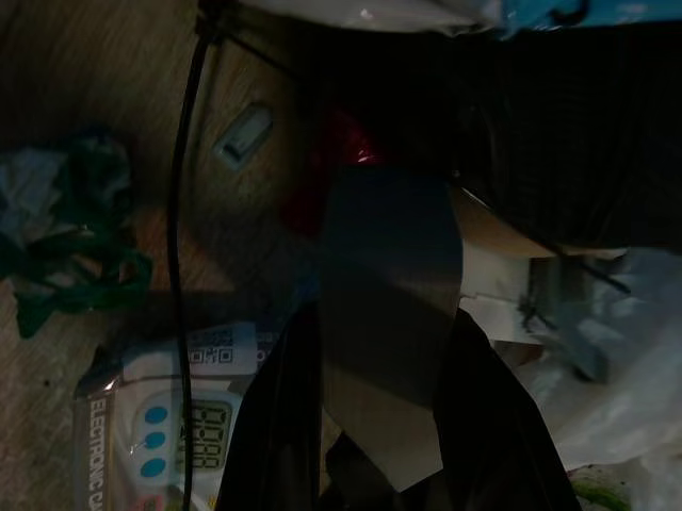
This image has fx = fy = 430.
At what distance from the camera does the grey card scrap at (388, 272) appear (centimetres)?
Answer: approx. 7.9 cm
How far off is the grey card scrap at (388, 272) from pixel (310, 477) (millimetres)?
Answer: approx. 37 mm
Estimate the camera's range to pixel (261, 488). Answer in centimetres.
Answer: approx. 6.3 cm
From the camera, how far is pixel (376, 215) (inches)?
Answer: approx. 3.4 in
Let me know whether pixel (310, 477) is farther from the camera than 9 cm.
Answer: nope
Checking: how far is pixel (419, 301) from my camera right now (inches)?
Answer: approx. 3.2 in
